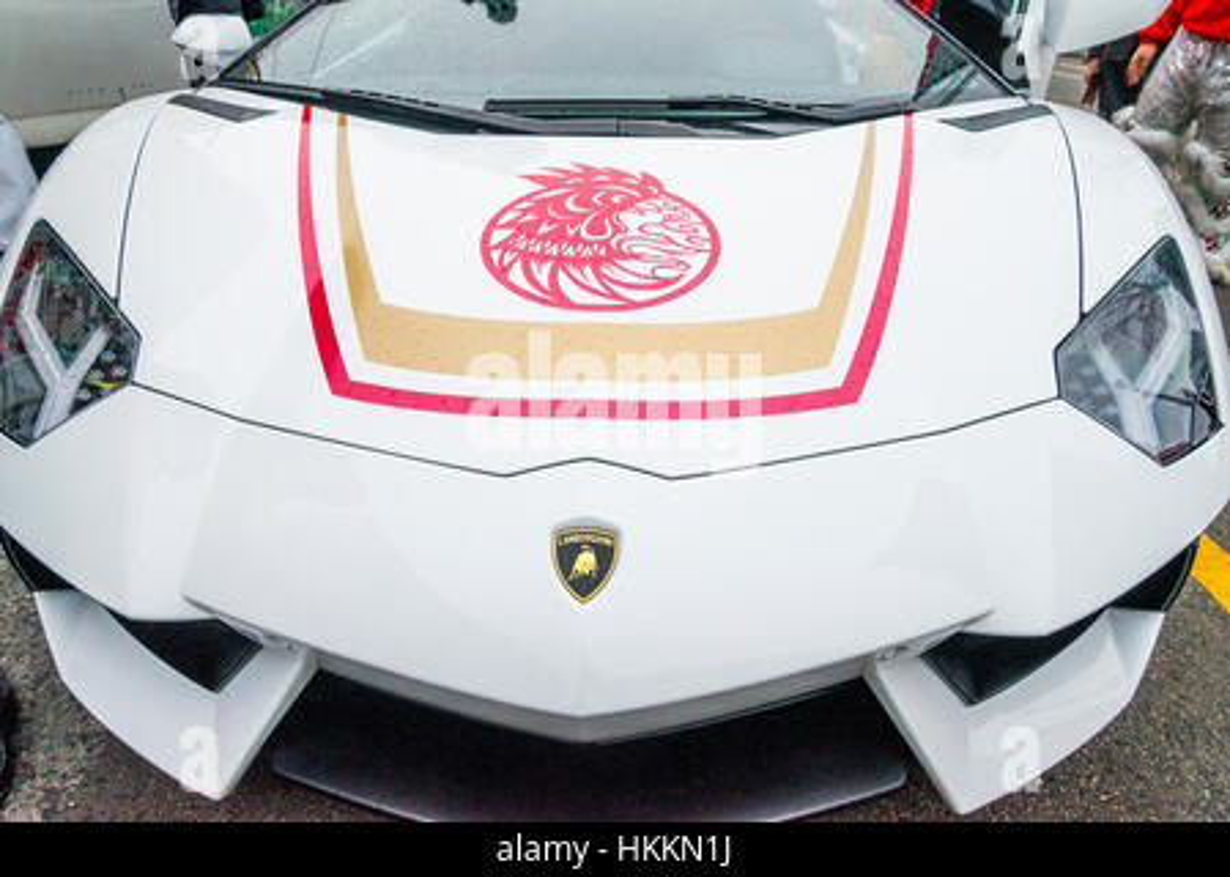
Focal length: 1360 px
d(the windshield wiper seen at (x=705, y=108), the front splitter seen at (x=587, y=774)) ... 3.7 feet
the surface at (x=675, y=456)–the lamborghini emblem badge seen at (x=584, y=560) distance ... 0.5 feet
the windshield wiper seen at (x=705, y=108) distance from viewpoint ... 7.3 feet
